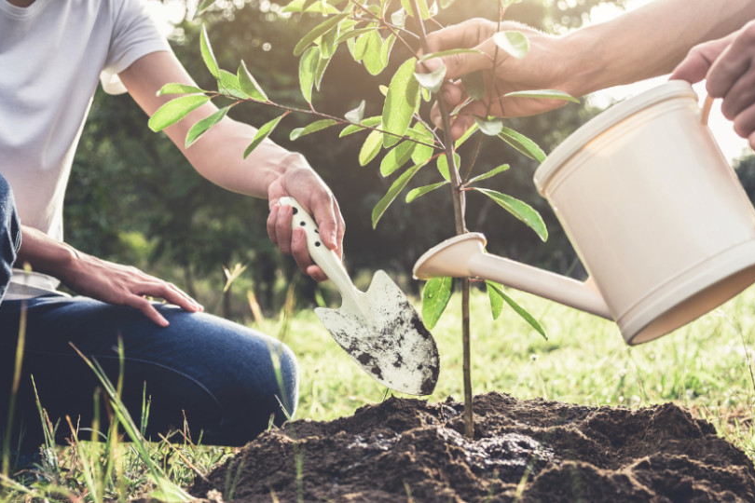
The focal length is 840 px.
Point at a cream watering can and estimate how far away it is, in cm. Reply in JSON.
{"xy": [639, 221], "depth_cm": 74.8}
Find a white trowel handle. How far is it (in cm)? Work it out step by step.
Location: (321, 251)
Opposite edges: (286, 197), (354, 301)
Size in the image = √((354 - 286)² + (301 - 197)²) = 124 px
Real size ≈ 14.8 cm
Depth = focal length · real size / size in the image = 840 · 14.8 / 124 = 100.3 cm
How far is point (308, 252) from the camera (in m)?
1.011
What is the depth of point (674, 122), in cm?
75.8
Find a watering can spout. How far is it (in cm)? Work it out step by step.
Location: (505, 273)
Opposite edges: (425, 252), (604, 301)
Size in the image = √((604 - 425)² + (301 - 252)²) = 186 px
Real size ≈ 18.0 cm
Depth = focal length · real size / size in the image = 840 · 18.0 / 186 = 81.3 cm
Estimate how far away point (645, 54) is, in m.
1.028
